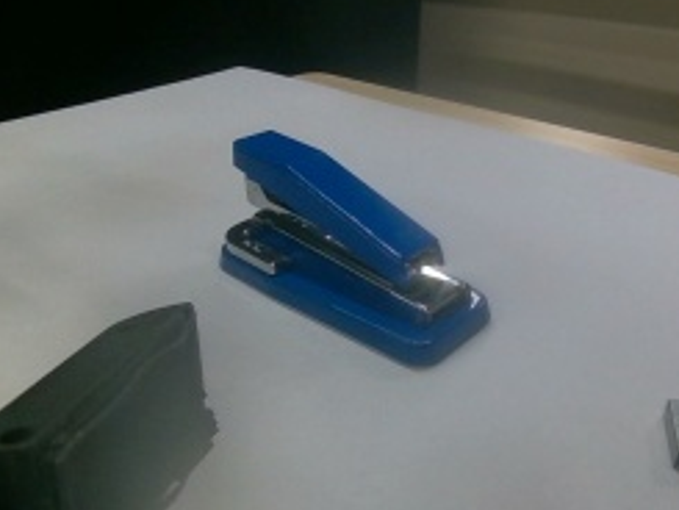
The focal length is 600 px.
(1) What width must the gripper clear to close on the blue stapler (m)? Answer in JSON.
Solution: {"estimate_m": 0.056}
(2) How far does the camera sit from the blue stapler (m)? Answer in JSON.
Solution: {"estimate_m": 0.265}
